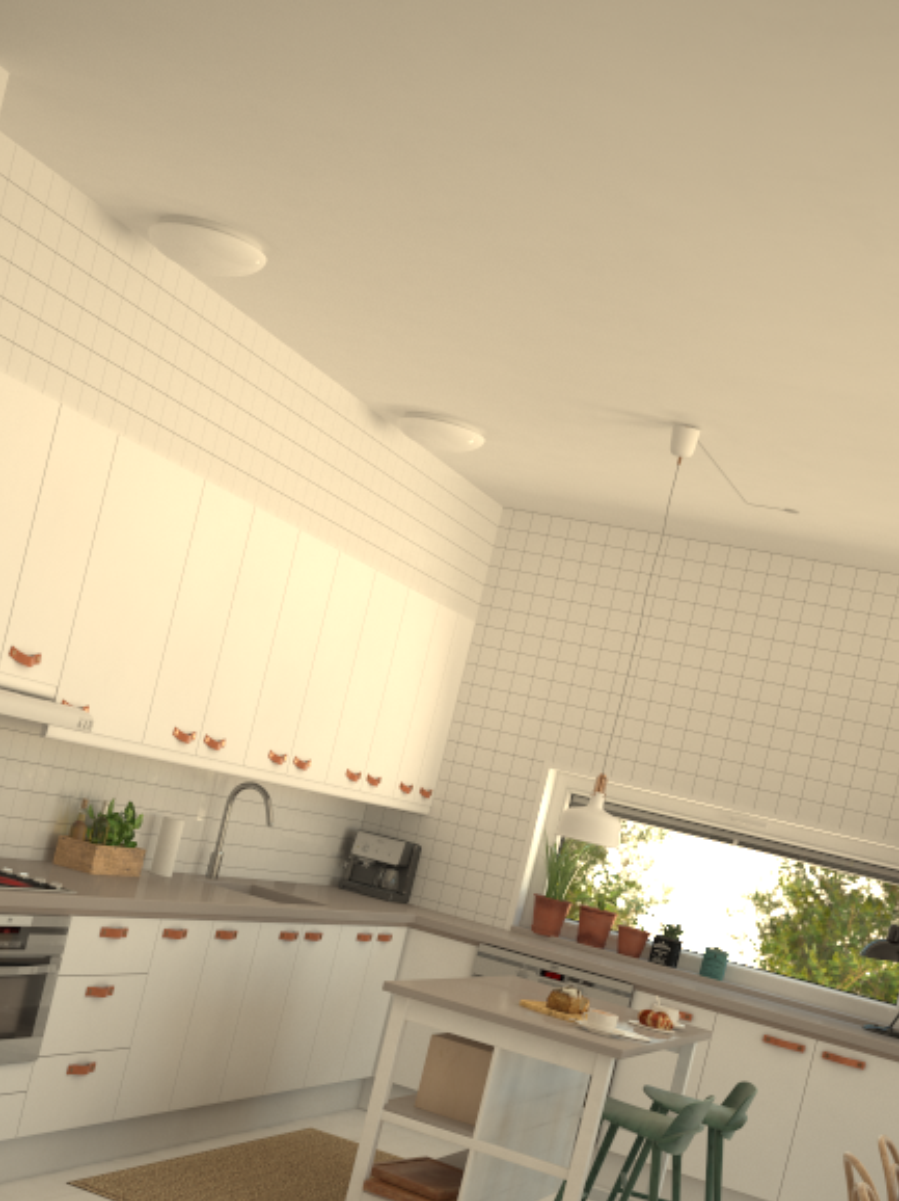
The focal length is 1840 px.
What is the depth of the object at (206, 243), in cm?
532.9
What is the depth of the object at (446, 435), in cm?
722.6
